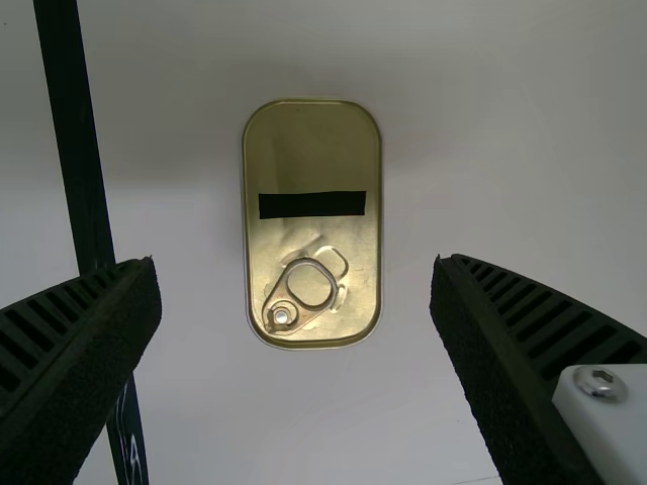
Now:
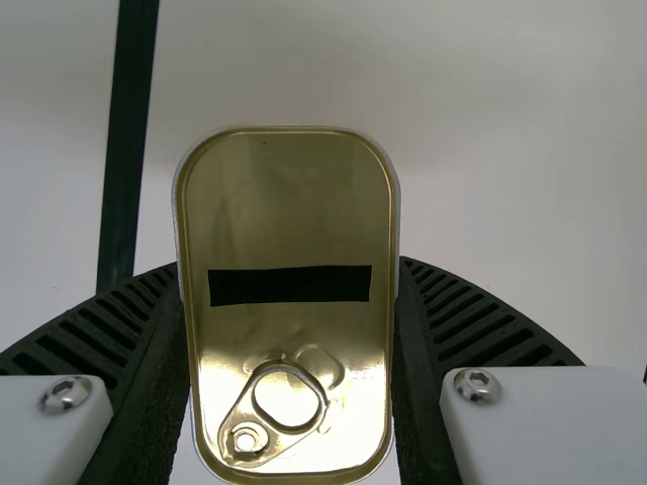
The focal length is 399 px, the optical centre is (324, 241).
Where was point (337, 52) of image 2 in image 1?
out of view
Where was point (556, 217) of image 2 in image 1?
[531, 73]
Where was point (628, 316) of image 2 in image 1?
[626, 163]
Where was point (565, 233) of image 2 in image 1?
[544, 88]
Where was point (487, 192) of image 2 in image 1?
[454, 60]
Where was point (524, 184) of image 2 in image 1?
[490, 44]
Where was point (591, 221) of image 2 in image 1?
[569, 70]
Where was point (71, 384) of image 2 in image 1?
on the gripper
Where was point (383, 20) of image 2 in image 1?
out of view
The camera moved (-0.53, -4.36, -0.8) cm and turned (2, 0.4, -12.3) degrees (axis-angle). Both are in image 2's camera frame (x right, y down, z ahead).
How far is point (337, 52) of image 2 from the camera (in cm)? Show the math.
In image 1: out of view, so can't triangulate
Depth: about 20.0 cm
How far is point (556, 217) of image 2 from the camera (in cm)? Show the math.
In image 1: (531, 73)
Lens distortion: small
Corrected for the turn = (531, 73) rotated by (-2, -0.4, 12.3) degrees = (554, 136)
Parallax in y = 136 - 217 = -81 px
Pixels from centre = 136 - 241 = -105 px
Depth = (focal length * move down - pixels from centre * move ahead) / parallax = (399 * (-4.36) - (-105) * (-0.8)) / (-81) = (-1739.64 - 84) / (-81) = -1823.64 / (-81) = 22.5 cm
